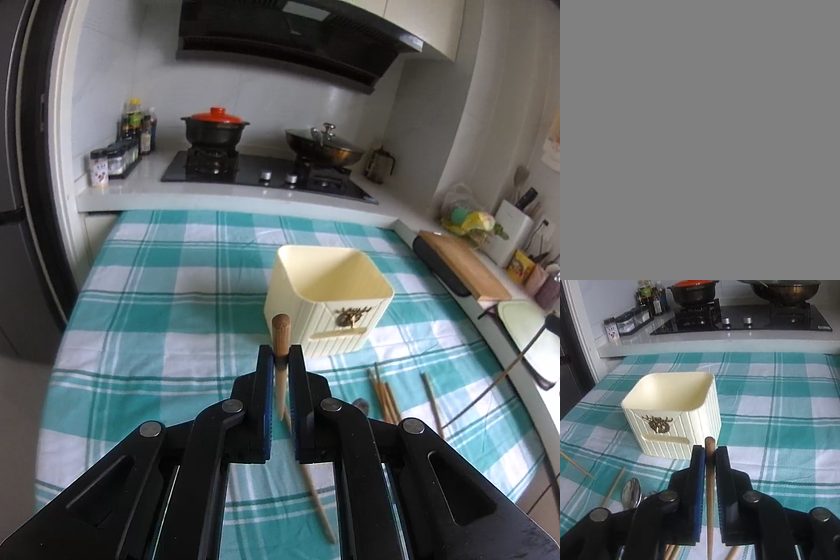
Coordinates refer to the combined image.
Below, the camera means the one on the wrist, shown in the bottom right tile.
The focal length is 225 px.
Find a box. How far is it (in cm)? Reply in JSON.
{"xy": [676, 417], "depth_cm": 36.4}
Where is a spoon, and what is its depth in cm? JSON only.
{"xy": [631, 492], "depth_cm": 35.4}
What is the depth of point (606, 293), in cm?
96.5
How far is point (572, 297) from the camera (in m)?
0.759
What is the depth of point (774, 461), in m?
0.392
